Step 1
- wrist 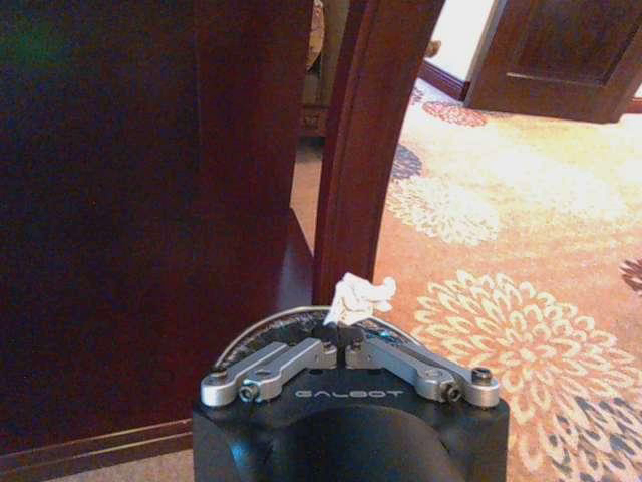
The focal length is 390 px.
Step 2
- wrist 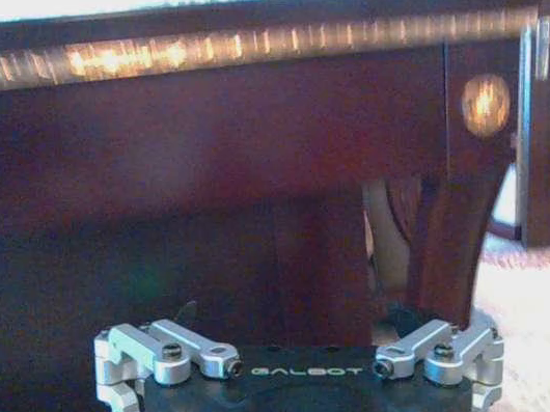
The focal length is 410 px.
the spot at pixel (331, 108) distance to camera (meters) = 0.334
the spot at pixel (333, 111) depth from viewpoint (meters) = 0.334
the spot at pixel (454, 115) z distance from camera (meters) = 0.368
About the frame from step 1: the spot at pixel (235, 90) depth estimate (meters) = 0.653
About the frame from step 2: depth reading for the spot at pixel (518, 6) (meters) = 0.342
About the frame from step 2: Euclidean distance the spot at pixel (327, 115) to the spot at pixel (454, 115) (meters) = 0.124
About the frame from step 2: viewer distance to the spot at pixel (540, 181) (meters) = 1.790
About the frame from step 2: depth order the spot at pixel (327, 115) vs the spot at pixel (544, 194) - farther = spot at pixel (544, 194)
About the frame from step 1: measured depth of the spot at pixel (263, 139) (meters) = 0.720
